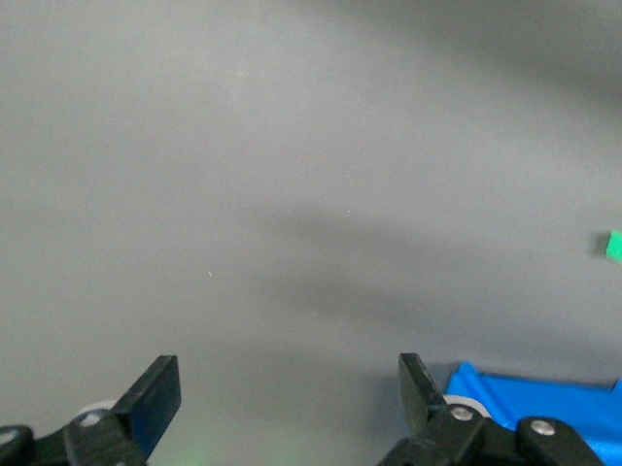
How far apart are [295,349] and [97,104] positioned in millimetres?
421

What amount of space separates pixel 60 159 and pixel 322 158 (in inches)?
12.99

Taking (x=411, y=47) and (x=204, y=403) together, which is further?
(x=204, y=403)

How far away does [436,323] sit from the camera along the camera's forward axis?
56.4 cm

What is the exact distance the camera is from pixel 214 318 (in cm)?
54.6

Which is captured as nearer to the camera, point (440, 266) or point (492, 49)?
point (492, 49)

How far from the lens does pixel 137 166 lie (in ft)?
1.566

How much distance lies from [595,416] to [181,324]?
0.613 meters

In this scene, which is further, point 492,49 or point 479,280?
point 479,280

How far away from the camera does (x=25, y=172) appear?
18.64 inches

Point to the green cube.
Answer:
[614, 246]

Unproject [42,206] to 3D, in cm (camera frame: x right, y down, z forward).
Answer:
(-35.5, -4.0, 48.7)

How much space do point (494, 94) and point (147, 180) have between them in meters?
0.453

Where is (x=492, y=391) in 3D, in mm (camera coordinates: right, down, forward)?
(254, 220, 532)

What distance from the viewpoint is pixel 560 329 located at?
576mm

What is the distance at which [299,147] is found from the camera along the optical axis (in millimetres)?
479

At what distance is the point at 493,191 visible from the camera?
1.661ft

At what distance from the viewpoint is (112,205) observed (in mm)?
491
